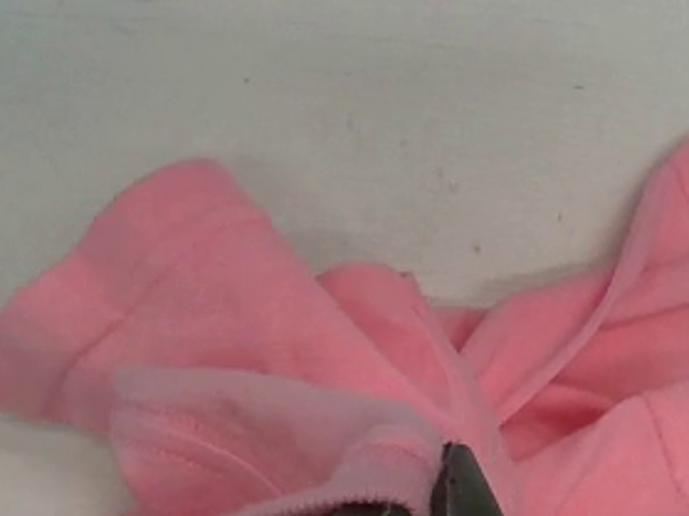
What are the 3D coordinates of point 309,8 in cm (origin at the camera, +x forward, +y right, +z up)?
(35.2, -1.1, 8.6)

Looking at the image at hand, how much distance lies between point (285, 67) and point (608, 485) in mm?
179

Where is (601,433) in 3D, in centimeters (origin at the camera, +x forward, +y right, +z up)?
(28.6, 7.8, -5.3)

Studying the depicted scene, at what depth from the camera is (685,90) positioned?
13.48 inches

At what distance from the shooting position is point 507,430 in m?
0.298

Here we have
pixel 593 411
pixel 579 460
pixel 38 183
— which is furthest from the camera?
pixel 38 183

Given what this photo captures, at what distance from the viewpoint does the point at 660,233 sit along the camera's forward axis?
321 mm

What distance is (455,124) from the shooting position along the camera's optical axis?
0.342 metres

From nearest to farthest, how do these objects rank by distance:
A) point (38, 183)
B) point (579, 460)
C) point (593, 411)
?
point (579, 460) < point (593, 411) < point (38, 183)

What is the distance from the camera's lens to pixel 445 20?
1.149 feet

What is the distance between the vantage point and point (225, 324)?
0.958 ft

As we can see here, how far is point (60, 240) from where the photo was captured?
0.337 m

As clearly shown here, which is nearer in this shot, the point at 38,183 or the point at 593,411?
the point at 593,411

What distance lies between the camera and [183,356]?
11.52 inches

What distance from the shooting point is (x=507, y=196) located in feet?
1.101

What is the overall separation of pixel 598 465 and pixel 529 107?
0.131 m

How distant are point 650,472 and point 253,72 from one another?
0.623 ft

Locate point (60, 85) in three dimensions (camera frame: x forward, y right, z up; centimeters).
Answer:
(34.9, -9.4, 5.7)

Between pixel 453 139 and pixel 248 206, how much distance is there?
0.257 feet

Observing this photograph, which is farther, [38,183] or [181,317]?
[38,183]

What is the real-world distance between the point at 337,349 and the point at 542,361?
68mm

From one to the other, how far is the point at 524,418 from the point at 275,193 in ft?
0.373

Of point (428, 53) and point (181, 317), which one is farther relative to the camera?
point (428, 53)
